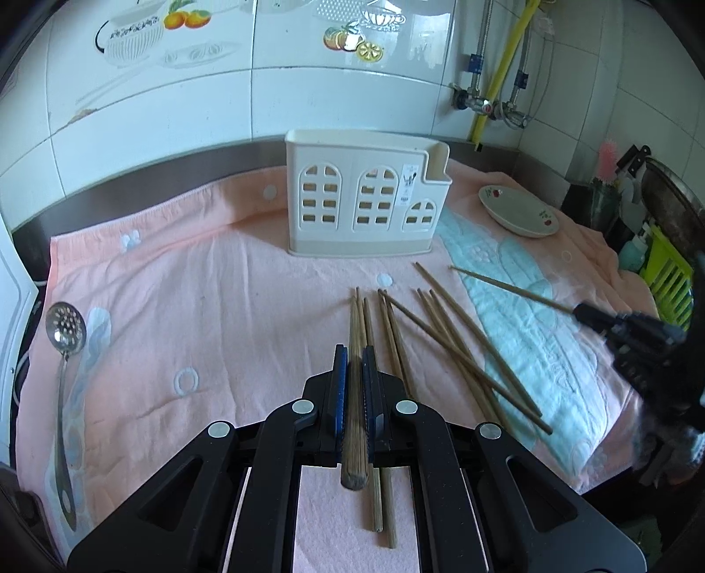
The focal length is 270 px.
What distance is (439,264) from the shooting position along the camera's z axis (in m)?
0.348

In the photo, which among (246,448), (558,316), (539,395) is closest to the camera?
(246,448)

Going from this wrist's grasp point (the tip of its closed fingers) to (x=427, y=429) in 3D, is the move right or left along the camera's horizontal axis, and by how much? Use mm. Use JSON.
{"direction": "right", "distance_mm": 21}

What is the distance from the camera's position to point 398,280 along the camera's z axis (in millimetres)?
318

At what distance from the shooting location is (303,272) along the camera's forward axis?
1.012 ft

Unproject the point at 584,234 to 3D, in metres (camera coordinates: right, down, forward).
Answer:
(0.486, -0.108, 0.415)

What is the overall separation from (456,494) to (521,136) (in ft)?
2.579

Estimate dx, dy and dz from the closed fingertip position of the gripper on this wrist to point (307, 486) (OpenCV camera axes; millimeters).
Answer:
(-34, 109, 22)

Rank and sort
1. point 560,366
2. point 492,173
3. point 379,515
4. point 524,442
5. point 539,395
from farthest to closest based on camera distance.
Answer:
point 492,173, point 560,366, point 539,395, point 524,442, point 379,515

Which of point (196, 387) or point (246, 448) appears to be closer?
point (246, 448)

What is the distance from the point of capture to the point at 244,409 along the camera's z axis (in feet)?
0.615

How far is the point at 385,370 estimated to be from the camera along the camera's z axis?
0.231 meters

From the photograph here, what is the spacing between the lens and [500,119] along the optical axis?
1.514 feet

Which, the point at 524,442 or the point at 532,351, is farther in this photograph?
the point at 532,351

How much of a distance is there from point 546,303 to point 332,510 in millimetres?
361

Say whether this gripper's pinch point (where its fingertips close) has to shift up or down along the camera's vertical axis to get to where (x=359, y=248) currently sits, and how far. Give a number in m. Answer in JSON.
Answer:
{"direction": "up", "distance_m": 0.079}

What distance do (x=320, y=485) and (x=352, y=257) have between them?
25.4 centimetres

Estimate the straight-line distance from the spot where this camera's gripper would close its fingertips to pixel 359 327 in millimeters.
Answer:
129

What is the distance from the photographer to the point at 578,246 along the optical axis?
1.326 feet

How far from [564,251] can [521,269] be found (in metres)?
0.166

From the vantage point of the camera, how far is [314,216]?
29.5 centimetres

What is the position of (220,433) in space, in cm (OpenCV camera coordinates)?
(-3.9, 4.3, 6.4)

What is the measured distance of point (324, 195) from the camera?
0.909 feet

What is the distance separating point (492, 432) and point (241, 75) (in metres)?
0.424

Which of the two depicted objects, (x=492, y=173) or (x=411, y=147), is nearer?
(x=411, y=147)

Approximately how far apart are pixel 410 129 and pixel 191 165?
374 millimetres

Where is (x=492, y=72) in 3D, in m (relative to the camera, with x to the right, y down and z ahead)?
(0.287, -0.445, 0.383)
